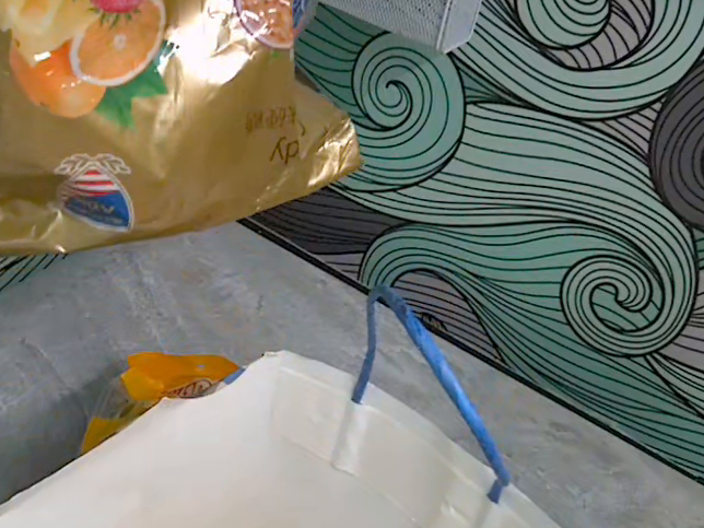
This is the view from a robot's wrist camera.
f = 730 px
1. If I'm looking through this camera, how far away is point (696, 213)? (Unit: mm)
Approximately 707mm.
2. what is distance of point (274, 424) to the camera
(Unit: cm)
Approximately 36.0cm.
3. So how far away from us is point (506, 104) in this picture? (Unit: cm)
Approximately 76.4cm.
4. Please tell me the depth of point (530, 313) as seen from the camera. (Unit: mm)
Approximately 832mm.
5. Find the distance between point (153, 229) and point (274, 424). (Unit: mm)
Approximately 121mm.
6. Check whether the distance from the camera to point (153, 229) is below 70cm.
Yes.
